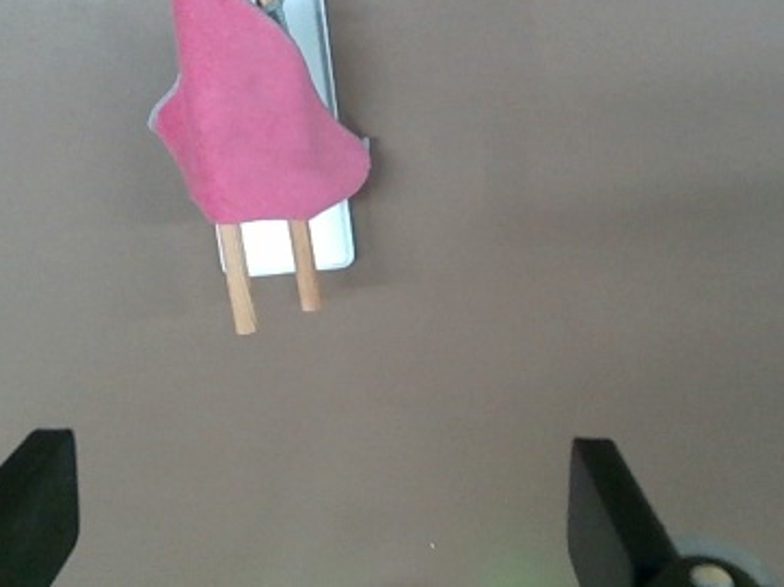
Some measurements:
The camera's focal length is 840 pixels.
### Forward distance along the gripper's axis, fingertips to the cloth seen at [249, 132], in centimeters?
Around 36.8 centimeters forward.

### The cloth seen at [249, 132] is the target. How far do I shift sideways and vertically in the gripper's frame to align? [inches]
The sideways and vertical offset from the gripper's axis to the cloth seen at [249, 132] is 2.8 inches to the left and 2.1 inches up.

